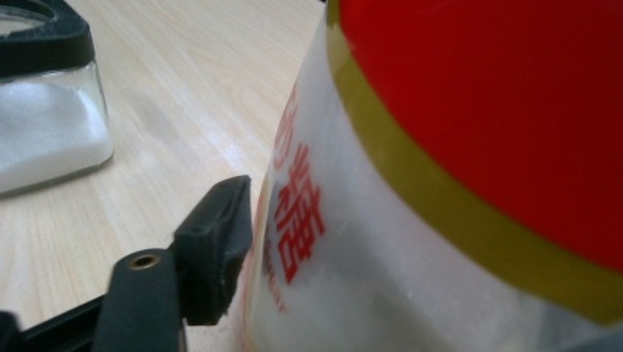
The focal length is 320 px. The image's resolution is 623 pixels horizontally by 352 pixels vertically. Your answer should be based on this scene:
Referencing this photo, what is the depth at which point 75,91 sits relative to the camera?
0.16 m

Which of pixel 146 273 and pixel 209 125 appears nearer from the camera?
pixel 146 273

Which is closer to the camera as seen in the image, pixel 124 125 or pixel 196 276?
pixel 196 276

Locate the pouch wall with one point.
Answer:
(410,220)

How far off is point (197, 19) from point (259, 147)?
0.25 meters

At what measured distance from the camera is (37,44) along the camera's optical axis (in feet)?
0.44

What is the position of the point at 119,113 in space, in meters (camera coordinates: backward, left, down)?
(-0.238, 0.143, -0.047)

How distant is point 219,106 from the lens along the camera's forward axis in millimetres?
273

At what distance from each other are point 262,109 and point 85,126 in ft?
0.46

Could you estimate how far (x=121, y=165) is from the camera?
0.663 ft

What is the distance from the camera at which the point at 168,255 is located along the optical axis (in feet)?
0.22

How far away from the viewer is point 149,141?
22.3 centimetres

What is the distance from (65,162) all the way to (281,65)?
0.24 metres

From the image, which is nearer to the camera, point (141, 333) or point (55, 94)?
point (141, 333)

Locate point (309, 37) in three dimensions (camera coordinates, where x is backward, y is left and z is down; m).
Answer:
(-0.439, 0.002, -0.191)

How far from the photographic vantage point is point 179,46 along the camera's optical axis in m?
0.34

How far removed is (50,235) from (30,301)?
0.114ft

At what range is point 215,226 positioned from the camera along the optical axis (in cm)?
6.9
